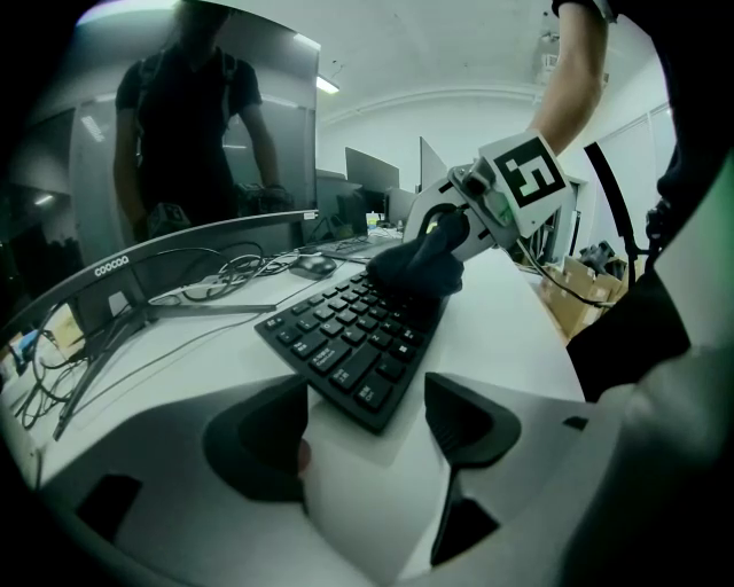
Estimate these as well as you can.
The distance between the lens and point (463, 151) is 84.3in.
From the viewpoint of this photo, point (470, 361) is 5.0in away.
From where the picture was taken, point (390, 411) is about 3.3in away.
